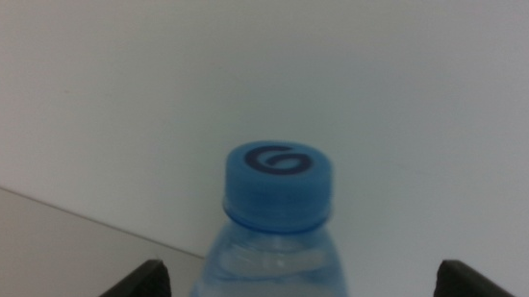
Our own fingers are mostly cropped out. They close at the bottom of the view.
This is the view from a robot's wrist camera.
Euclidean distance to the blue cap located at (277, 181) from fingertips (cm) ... 15.7
